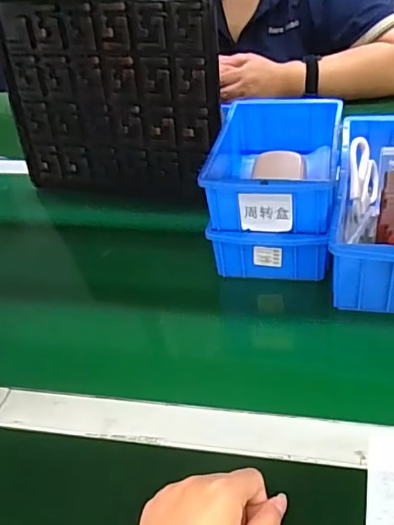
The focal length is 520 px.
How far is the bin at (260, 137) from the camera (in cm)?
58.6
